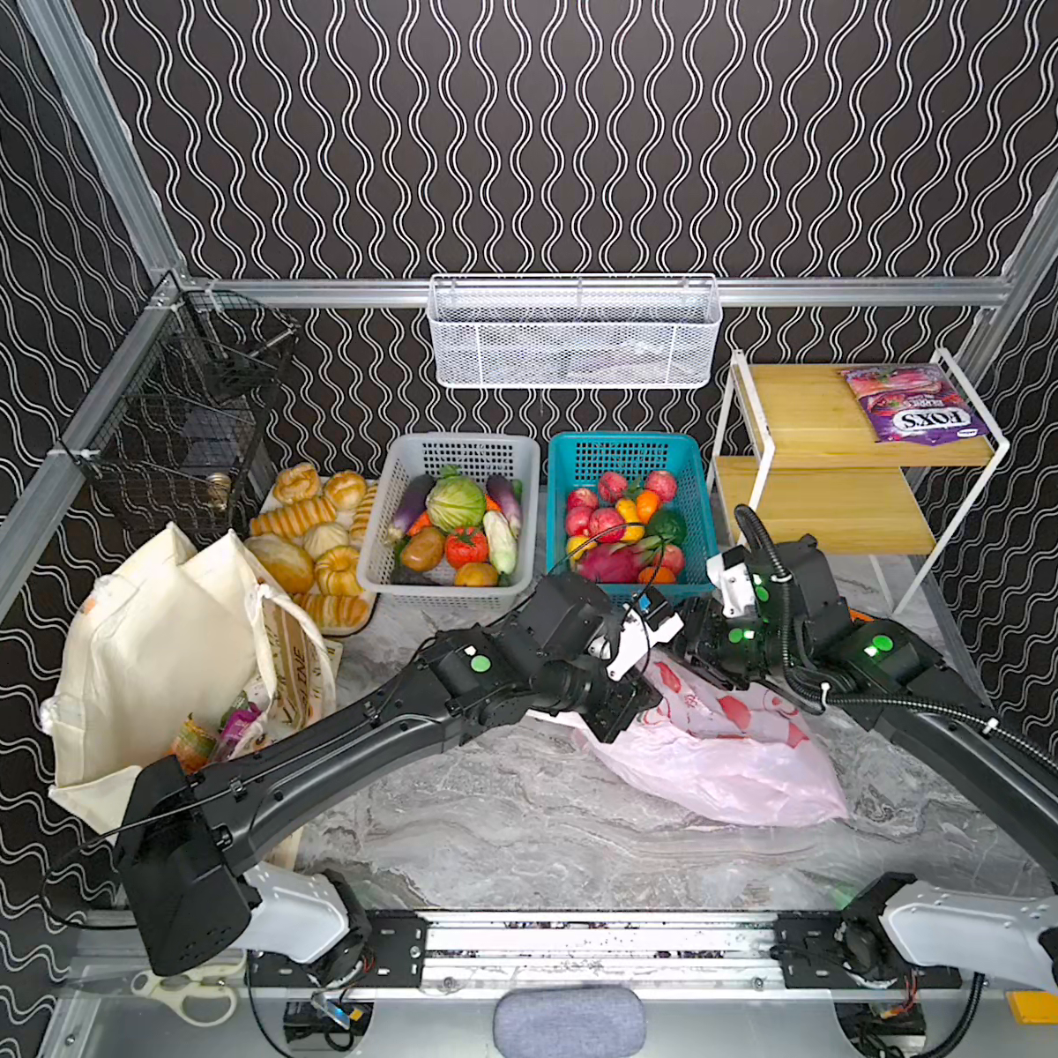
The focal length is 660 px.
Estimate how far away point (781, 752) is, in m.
0.721
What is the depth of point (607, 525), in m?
1.067
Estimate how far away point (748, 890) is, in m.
0.804
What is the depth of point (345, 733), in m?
0.467
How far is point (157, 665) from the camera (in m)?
0.770
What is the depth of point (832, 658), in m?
0.535
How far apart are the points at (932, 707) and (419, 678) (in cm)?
38.2
